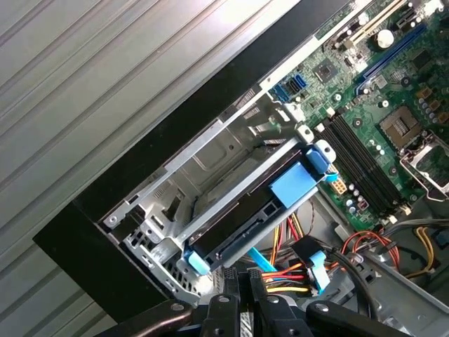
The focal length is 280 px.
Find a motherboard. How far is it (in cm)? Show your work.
Pixel: (372, 90)
Endpoints: (359, 15), (359, 229)
Span in pixels = 229 - 15 = 214 px
Actual span ≈ 24.9 cm
Distance = focal length · actual span / span in pixels = 280 · 24.9 / 214 = 32.6 cm
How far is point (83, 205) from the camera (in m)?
0.162
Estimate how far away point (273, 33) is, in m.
0.158
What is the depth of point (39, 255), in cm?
33.9
